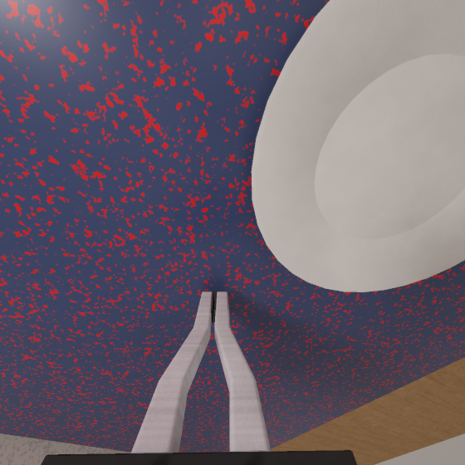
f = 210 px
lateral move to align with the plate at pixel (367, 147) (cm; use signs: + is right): +8
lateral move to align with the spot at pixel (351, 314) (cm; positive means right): +12
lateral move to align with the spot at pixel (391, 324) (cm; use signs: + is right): +16
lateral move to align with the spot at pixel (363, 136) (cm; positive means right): +8
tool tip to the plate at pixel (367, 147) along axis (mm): 6
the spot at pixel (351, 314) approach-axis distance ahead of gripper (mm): 13
